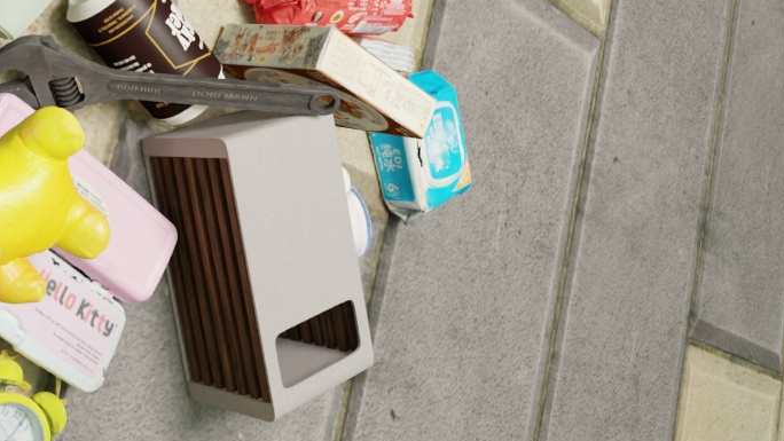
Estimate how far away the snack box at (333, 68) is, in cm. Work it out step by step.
Endpoints: (222, 27), (427, 125)
Real size ≈ 19.9 cm
Size in pixels = √((427 − 222)² + (125 − 27)²) = 227 px
Focal length ≈ 1050 px
Distance from the camera = focal length × real size ÷ size in pixels = 1050 × 19.9 ÷ 227 = 92.0 cm
